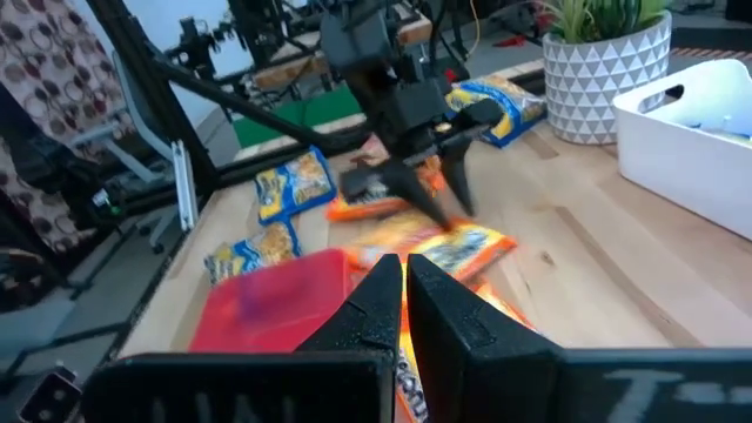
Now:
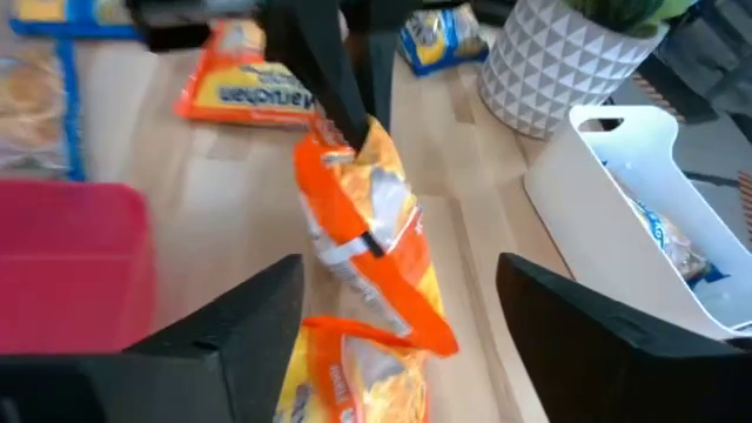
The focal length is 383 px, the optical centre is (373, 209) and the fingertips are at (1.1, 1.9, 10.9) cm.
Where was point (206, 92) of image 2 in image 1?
[341, 205]
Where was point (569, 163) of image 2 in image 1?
[637, 134]
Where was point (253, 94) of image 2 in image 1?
[364, 197]
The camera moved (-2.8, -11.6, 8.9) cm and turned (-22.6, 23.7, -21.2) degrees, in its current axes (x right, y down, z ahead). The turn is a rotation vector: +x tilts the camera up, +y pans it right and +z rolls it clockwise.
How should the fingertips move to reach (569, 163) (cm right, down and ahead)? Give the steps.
In image 1: (637, 134)
Lens distortion: small
Without the rotation = (637, 134) rotated by (22.6, -23.7, 21.2) degrees = (498, 61)
Parallax in y = 61 - 163 = -102 px
Pixels from centre = 61 - 209 = -148 px
Depth = (focal length · move down - pixels from centre · move ahead) / parallax = (383 · (-11.6) - (-148) · 8.9) / (-102) = (-4442.8 - (-1317.2)) / (-102) = -3125.6 / (-102) = 30.6 cm
Right of the camera ≈ 15.8 cm
Down from the camera ≈ -3.6 cm
From the fingertips = (right, down, depth) - fingertips = (15.8, -3.6, 30.6) - (1.1, 1.9, 10.9) = (14.7, -5.5, 19.7) cm
If I closed now, would that point be between the fingertips? no
